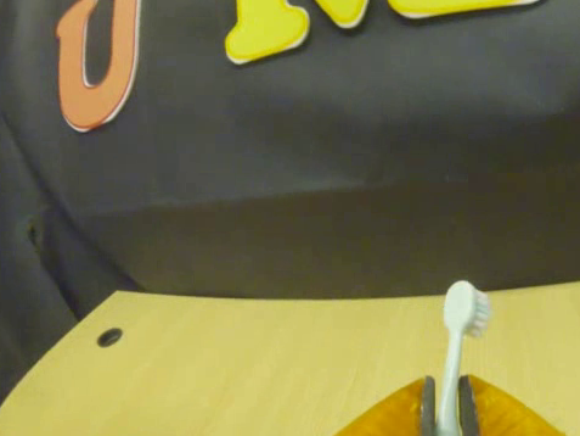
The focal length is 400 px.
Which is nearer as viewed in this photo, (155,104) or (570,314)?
(570,314)

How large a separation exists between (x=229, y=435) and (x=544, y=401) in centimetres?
29.1

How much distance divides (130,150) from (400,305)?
447mm

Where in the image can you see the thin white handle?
(449, 398)

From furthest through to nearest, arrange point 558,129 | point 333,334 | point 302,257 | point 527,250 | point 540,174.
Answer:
point 302,257 → point 333,334 → point 527,250 → point 540,174 → point 558,129

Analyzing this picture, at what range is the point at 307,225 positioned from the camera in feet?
1.50

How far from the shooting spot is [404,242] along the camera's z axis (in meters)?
0.42

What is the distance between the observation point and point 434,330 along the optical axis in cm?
38.2

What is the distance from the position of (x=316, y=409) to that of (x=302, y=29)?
1.366 feet

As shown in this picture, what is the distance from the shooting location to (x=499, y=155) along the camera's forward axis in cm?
32.0

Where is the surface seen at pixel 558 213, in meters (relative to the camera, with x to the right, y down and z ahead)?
(0.263, -0.005, 0.322)

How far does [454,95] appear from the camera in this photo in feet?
1.04

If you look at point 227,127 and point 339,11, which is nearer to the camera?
point 339,11

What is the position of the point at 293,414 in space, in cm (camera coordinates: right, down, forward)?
(-1.4, 20.6, 33.2)

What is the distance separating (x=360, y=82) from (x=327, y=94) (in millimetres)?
37

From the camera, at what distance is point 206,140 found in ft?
1.55

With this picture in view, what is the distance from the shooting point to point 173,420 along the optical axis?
1.192 feet

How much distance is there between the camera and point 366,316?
450 millimetres
